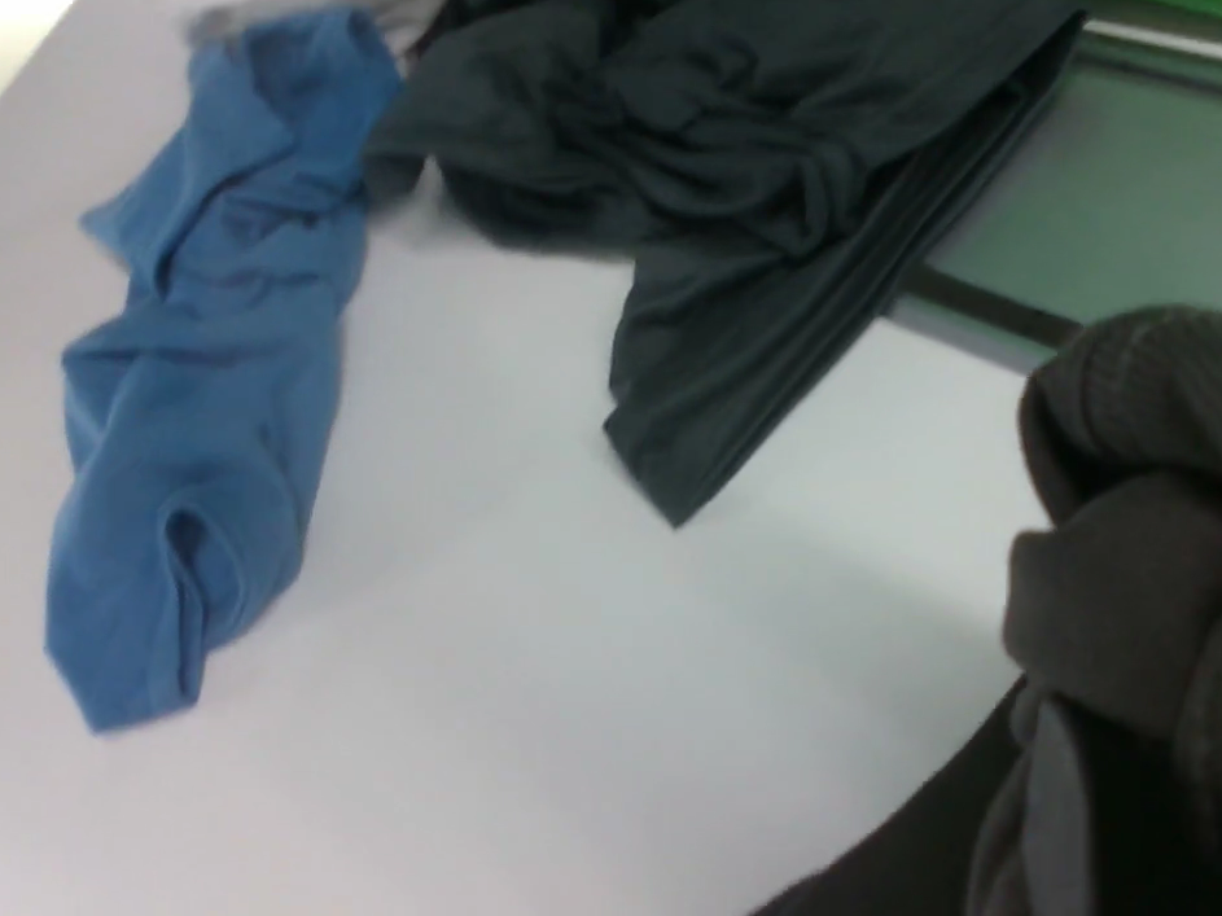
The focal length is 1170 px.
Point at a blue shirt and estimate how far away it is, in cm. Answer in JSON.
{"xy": [200, 371], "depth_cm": 46.7}
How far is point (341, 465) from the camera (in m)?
0.466
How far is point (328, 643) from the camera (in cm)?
43.0
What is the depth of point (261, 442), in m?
0.459
